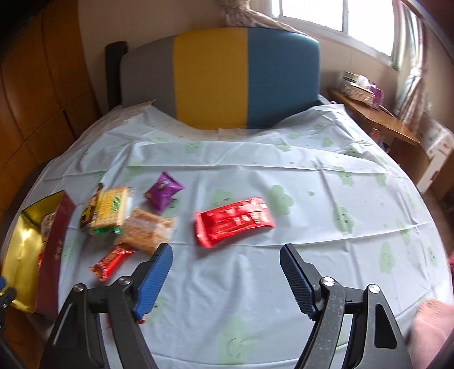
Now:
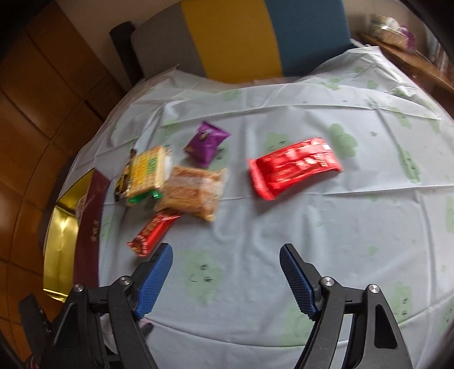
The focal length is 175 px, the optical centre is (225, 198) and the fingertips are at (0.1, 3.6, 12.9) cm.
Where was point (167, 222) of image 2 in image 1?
[124, 255]
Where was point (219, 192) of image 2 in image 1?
[168, 236]
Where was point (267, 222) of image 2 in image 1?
[205, 265]
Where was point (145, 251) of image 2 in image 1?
[106, 276]
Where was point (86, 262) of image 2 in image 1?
[48, 278]
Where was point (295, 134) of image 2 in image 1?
[238, 192]
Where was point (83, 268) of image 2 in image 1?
[45, 282]
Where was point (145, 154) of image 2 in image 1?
[111, 192]
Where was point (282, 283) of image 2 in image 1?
[215, 313]
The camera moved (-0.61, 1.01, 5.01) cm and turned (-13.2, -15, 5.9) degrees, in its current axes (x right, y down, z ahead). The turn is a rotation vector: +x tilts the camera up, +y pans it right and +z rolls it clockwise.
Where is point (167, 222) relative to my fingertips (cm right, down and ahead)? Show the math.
Match in image 1: (124, 255)
Lens distortion: too large to triangulate
Depth ≈ 21.1 cm
Right of the camera ≈ -7.4 cm
Down from the camera ≈ 3.0 cm
From the fingertips = (right, down, depth) − fingertips = (-7.4, 3.0, 21.1) − (0.1, 3.6, 12.9) = (-7.5, -0.6, 8.2) cm
Would the fingertips close on that exact spot? no
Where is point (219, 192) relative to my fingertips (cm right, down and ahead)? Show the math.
Match in image 1: (168, 236)
Lens distortion: small
With the camera's turn undone = (168, 236) rotated by (13.2, 15, -5.9) degrees = (218, 197)
Disparity in y = 197 − 192 = 5 px, too small to triangulate
Depth ≈ 21.0 cm
Right of the camera = (x − centre x) × depth ÷ focal length = (219 − 225) × 21.0 ÷ 175 = -0.7 cm
Down from the camera = (y − centre y) × depth ÷ focal length = (192 − 198) × 21.0 ÷ 175 = -0.7 cm
From the fingertips = (right, down, depth) − fingertips = (-0.7, -0.7, 21.0) − (0.1, 3.6, 12.9) = (-0.8, -4.3, 8.1) cm
Would the fingertips close on that exact spot? no
